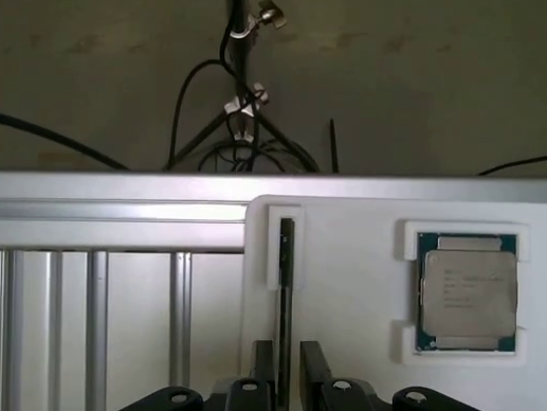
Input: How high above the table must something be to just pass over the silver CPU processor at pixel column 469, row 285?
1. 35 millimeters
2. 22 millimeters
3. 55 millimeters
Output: 2. 22 millimeters
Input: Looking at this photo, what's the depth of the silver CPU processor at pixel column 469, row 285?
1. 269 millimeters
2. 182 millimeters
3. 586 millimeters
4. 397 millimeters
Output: 2. 182 millimeters
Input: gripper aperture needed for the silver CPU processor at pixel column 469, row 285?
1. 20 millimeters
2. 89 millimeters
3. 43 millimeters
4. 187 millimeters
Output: 3. 43 millimeters
